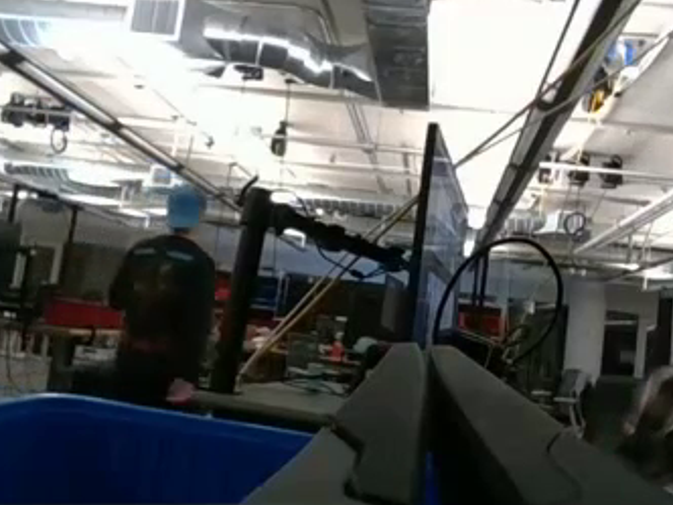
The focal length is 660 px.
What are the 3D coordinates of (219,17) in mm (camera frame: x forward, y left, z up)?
(3722, 650, 1320)

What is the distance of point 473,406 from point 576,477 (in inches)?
0.76

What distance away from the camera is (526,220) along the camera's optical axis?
5038 mm

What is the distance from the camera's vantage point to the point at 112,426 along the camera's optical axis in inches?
22.88

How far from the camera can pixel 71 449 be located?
584 mm

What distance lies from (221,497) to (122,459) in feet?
0.317

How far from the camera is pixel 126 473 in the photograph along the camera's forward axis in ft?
1.875

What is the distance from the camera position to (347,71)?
12.548 feet

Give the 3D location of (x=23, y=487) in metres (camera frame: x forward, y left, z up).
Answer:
(0.550, 0.258, -0.195)

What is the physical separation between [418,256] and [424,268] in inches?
1.05

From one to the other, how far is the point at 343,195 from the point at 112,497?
15.726ft

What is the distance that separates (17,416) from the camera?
1.765ft

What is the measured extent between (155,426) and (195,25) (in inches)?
137.84

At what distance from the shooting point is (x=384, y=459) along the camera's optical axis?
0.216ft

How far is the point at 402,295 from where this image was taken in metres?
1.258

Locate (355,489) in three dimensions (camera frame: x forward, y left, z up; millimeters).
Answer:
(60, -2, -22)

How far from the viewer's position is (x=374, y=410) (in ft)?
0.258

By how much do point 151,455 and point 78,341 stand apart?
373.7 cm
